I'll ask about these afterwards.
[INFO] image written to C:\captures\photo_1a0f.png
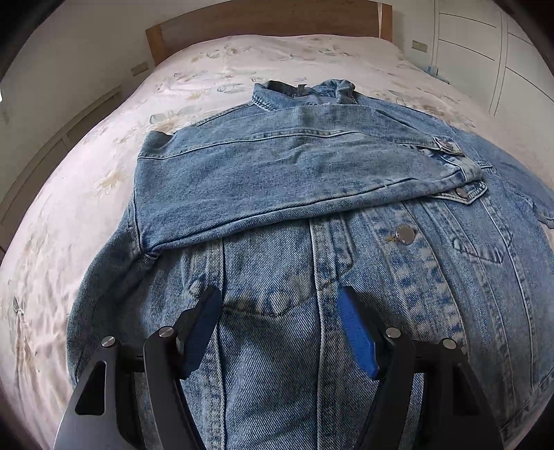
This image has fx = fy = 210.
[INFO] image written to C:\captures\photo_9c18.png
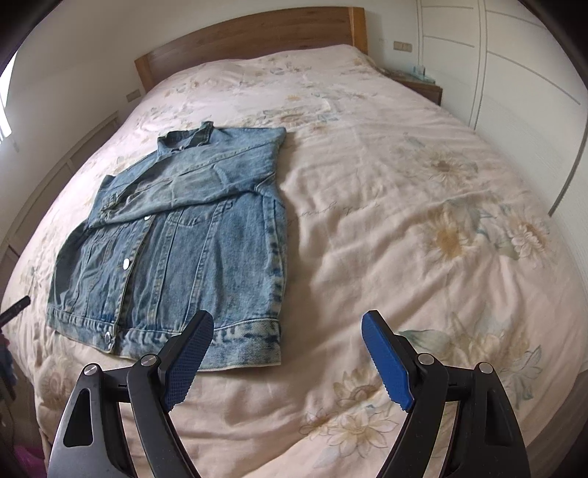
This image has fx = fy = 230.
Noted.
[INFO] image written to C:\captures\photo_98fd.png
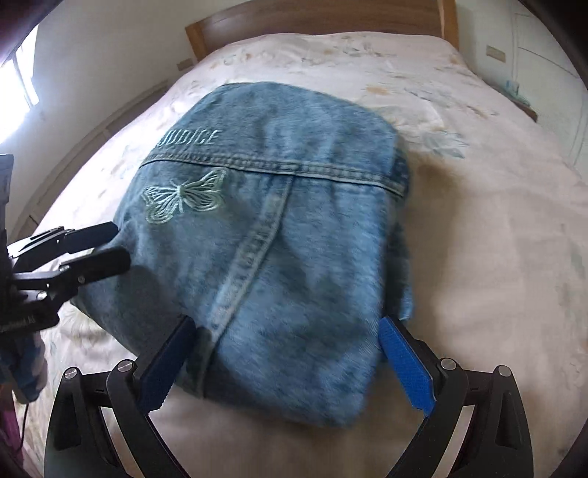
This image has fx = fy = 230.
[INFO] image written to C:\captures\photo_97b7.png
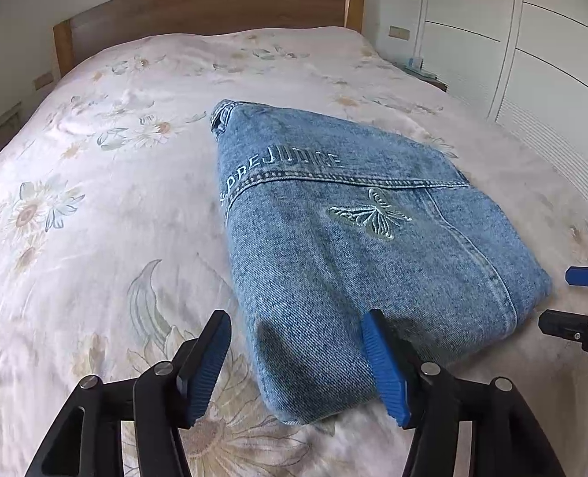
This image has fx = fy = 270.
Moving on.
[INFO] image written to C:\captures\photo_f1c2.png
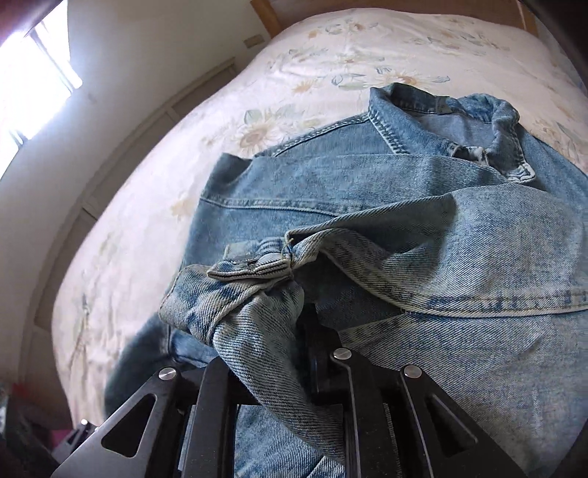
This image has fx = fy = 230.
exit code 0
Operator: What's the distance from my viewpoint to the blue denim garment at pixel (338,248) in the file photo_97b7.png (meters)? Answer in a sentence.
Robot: From the lens, the blue denim garment at pixel (338,248) in the file photo_97b7.png is about 0.15 metres away.
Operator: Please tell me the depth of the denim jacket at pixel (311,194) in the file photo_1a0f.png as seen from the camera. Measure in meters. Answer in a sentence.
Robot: The distance from the camera to the denim jacket at pixel (311,194) in the file photo_1a0f.png is 0.16 metres.
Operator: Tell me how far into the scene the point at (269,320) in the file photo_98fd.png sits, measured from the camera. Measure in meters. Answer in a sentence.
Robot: The depth of the point at (269,320) in the file photo_98fd.png is 0.11 metres.
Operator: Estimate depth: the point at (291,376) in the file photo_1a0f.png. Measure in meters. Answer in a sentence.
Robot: The depth of the point at (291,376) in the file photo_1a0f.png is 0.09 metres.
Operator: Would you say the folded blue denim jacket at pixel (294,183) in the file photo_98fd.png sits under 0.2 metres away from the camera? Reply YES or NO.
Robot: YES
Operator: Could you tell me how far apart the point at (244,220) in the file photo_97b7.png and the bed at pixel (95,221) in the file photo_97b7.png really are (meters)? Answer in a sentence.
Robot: The Euclidean distance from the point at (244,220) in the file photo_97b7.png to the bed at pixel (95,221) in the file photo_97b7.png measures 0.18 metres.
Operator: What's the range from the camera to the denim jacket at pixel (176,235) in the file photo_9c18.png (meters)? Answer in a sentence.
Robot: Measured from the camera, the denim jacket at pixel (176,235) in the file photo_9c18.png is 0.30 metres away.
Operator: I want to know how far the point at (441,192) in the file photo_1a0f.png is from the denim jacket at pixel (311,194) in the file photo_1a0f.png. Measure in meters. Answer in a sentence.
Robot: The vector from the point at (441,192) in the file photo_1a0f.png to the denim jacket at pixel (311,194) in the file photo_1a0f.png has a length of 0.14 metres.
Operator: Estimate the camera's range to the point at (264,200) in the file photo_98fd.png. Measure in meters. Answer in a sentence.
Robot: The range from the camera to the point at (264,200) in the file photo_98fd.png is 0.15 metres.
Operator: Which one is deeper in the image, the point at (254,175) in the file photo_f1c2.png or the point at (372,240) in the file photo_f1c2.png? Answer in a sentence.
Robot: Ranking the point at (372,240) in the file photo_f1c2.png and the point at (254,175) in the file photo_f1c2.png by depth, the farther comes out as the point at (254,175) in the file photo_f1c2.png.
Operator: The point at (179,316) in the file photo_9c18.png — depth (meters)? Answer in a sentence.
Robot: The point at (179,316) in the file photo_9c18.png lies at roughly 0.22 metres from the camera.
